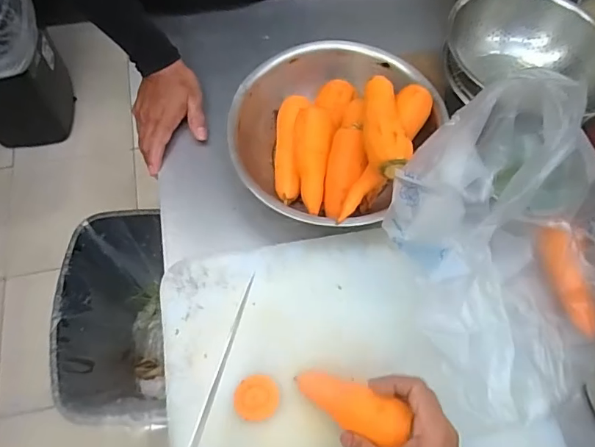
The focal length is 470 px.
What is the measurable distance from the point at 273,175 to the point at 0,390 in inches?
44.12

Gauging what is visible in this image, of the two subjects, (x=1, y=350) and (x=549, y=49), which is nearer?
(x=549, y=49)

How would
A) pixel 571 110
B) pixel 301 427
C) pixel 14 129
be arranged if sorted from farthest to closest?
1. pixel 14 129
2. pixel 301 427
3. pixel 571 110

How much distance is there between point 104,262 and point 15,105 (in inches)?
28.96

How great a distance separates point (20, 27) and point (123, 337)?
0.854 metres

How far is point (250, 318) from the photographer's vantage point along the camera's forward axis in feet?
1.734

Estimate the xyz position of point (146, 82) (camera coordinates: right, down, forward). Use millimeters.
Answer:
(-211, -197, 659)

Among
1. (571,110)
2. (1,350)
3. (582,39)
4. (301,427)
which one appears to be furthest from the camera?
(1,350)

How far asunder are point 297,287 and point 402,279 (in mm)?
120

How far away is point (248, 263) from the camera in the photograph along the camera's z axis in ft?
1.845

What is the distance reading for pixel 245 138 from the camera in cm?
59.8

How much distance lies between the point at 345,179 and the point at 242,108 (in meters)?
0.163

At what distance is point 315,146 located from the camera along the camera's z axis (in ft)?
1.867

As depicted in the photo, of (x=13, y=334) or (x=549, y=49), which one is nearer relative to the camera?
(x=549, y=49)

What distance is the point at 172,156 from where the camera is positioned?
2.125 ft

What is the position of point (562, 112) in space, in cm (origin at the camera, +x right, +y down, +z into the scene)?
(24.9, -10.4, 44.2)

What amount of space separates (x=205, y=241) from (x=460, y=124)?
337 mm

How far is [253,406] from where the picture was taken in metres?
0.488

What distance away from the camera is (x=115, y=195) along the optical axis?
5.223 feet

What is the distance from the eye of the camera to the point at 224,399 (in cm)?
49.0

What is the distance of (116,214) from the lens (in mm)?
988

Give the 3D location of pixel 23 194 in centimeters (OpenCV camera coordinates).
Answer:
(-87.7, -9.3, 150.6)

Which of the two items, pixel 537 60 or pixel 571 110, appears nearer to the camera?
pixel 571 110
